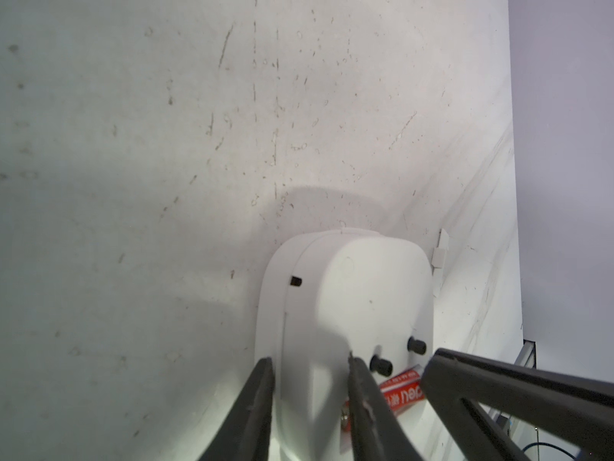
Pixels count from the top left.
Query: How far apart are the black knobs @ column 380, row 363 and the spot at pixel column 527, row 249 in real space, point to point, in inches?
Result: 20.6 in
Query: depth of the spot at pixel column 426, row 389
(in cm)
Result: 11.4 cm
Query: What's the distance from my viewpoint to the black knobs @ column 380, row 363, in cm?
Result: 10.6 cm
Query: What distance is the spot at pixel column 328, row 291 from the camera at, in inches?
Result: 3.5 in
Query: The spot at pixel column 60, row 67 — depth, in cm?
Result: 7.6 cm
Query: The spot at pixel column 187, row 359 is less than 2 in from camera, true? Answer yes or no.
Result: no
